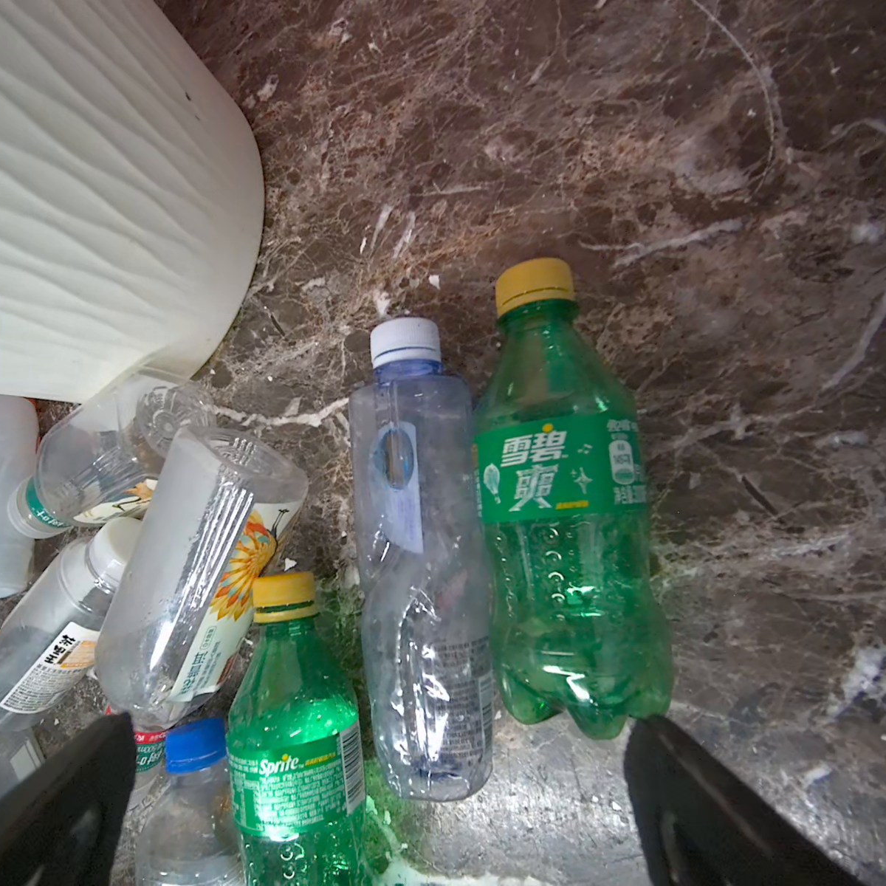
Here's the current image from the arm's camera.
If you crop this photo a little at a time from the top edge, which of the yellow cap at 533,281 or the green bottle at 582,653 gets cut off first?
The yellow cap
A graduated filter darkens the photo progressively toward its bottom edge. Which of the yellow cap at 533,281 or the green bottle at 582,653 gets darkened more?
The green bottle
